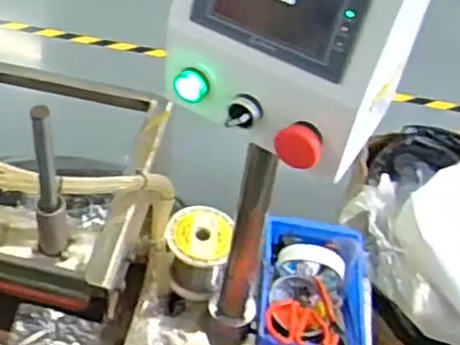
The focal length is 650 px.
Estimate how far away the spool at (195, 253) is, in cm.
92.4
